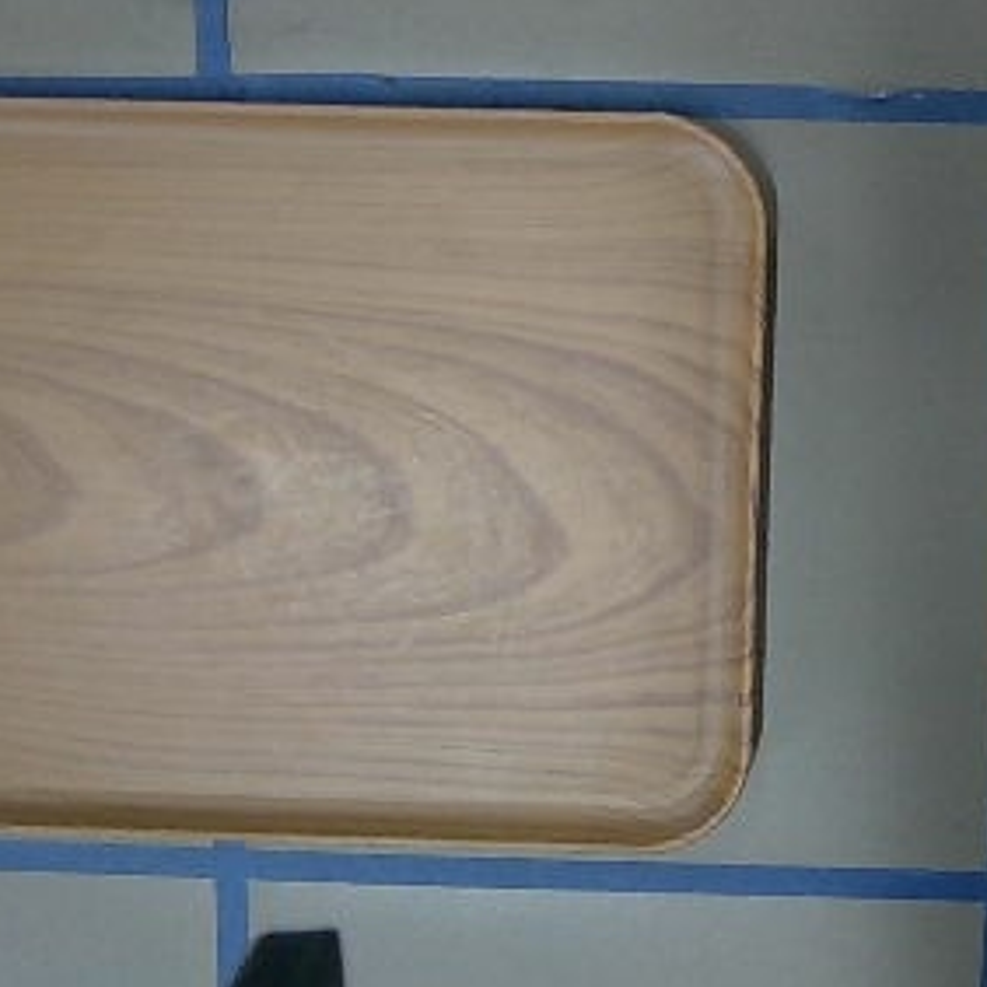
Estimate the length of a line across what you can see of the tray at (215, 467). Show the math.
Physical size ≈ 22.4 cm
Opposite edges: (224, 832), (243, 107)
Size in the image = sqrt((243 - 224)^2 + (832 - 107)^2) = 725 px
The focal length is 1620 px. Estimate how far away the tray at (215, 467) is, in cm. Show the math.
Distance from the camera = focal length * physical size / size in the image = 1620 * 22.4 / 725 = 50.1 cm
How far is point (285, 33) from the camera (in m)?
0.470
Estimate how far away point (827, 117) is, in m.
0.471
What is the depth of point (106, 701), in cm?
50.1
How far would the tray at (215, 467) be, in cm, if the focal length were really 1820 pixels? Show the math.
Distance from the camera = focal length * physical size / size in the image = 1820 * 22.4 / 725 = 56.2 cm
